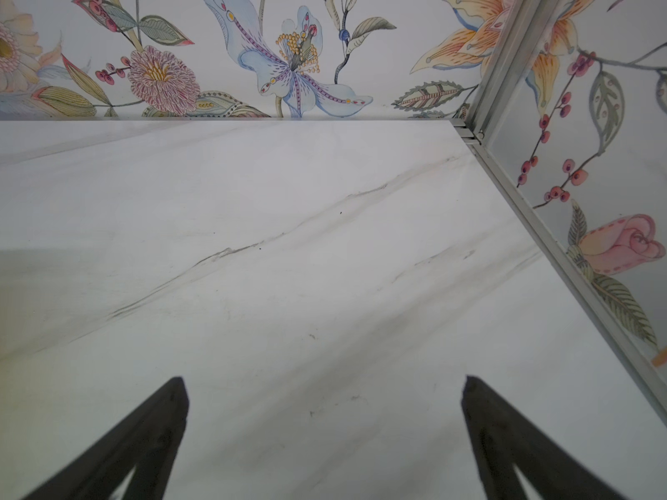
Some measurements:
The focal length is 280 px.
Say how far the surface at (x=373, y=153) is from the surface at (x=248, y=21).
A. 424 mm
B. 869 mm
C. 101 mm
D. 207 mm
D
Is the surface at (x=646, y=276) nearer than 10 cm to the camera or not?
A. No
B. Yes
A
